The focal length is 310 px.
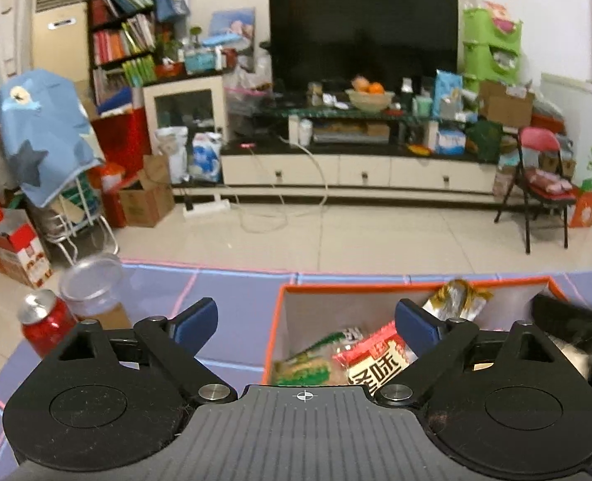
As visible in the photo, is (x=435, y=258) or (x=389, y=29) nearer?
(x=435, y=258)

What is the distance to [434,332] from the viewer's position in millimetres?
102

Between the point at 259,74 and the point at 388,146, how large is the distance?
789mm

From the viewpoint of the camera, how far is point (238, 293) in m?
0.410

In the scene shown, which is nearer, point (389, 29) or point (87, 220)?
point (87, 220)

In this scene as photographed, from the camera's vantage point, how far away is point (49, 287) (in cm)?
99.7

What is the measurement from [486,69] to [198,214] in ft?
5.680

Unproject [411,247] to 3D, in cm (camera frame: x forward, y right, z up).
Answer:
(117.9, 46.1, -3.1)

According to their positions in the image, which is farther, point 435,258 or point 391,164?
point 391,164

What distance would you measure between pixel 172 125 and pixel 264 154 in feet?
2.025

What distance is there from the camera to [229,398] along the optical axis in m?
0.062

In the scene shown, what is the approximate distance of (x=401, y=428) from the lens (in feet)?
0.170

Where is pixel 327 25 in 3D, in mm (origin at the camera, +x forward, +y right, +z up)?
(1292, 149, 1082)

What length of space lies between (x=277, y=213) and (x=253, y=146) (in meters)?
0.347

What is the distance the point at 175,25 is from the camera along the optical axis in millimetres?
1497

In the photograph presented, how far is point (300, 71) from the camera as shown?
1.443m

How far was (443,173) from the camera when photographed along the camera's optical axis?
131.6 cm

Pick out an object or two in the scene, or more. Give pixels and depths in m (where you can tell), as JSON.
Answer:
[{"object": "red can", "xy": [45, 322]}, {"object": "clear lidded jar", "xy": [93, 291]}, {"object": "silver-gold packet", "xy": [456, 301], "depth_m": 0.236}, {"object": "green biscuit packet", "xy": [303, 370]}, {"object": "orange-rimmed box", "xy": [386, 288], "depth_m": 0.259}, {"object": "red packet", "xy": [375, 364]}]
